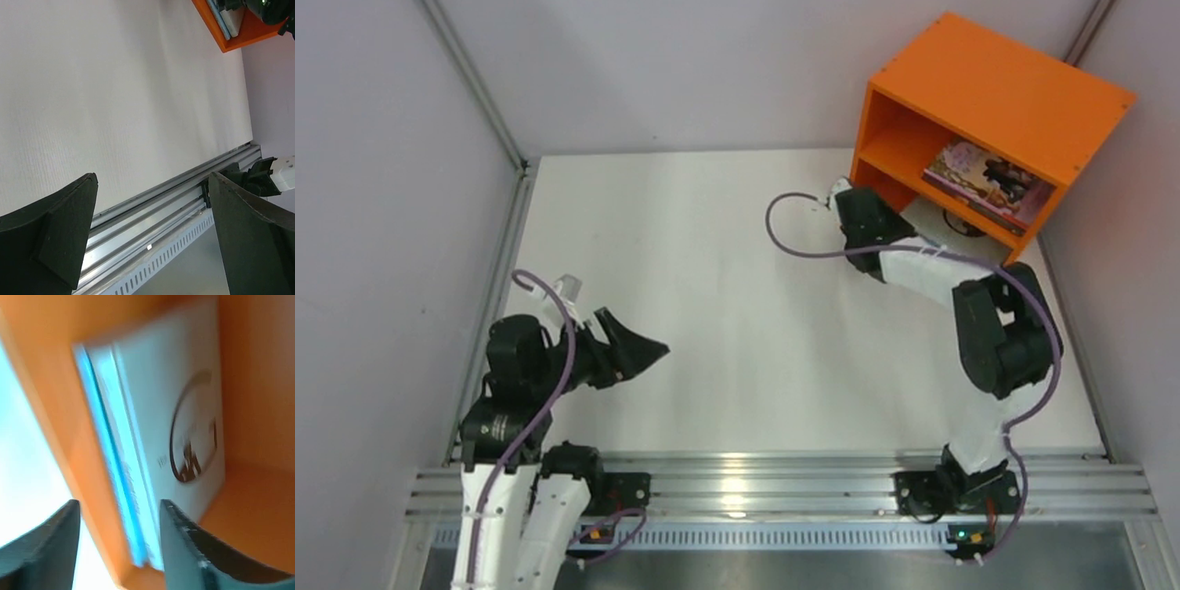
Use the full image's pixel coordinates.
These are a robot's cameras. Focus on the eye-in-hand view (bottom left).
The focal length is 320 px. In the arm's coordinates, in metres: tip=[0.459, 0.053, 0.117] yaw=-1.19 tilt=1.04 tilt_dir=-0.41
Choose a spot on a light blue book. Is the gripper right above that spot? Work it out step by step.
Light blue book: pixel (111, 429)
Where the gripper would land: (12, 474)
Offset right in the image ~ 0.061 m
Offset up in the image ~ 0.026 m
Image right, in the arm's axes = (cos(yaw), sin(yaw)) = (cos(-1.19), sin(-1.19)) = (0.372, -0.928)
Image up, in the arm's axes = (-sin(yaw), cos(yaw)) = (0.928, 0.372)
Move = offset right * image right + offset up * image up = 0.061 * (0.372, -0.928) + 0.026 * (0.928, 0.372) = (0.047, -0.047) m
Goal = tip + move = (0.459, 0.053) + (0.047, -0.047) = (0.506, 0.006) m
Distance to move = sqrt(0.047**2 + (-0.047)**2) = 0.066 m
Lined up (within 0.02 m)? 0.066 >= 0.02, so no
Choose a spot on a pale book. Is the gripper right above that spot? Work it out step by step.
Pale book: pixel (192, 389)
Where the gripper would land: (12, 474)
Offset right in the image ~ 0.144 m
Offset up in the image ~ 0.056 m
Image right, in the arm's axes = (cos(yaw), sin(yaw)) = (cos(-1.19), sin(-1.19)) = (0.372, -0.928)
Image up, in the arm's axes = (-sin(yaw), cos(yaw)) = (0.928, 0.372)
Move = offset right * image right + offset up * image up = 0.144 * (0.372, -0.928) + 0.056 * (0.928, 0.372) = (0.106, -0.113) m
Goal = tip + move = (0.459, 0.053) + (0.106, -0.113) = (0.565, -0.060) m
Distance to move = sqrt(0.106**2 + (-0.113)**2) = 0.155 m
Lined up (within 0.02 m)? 0.155 >= 0.02, so no
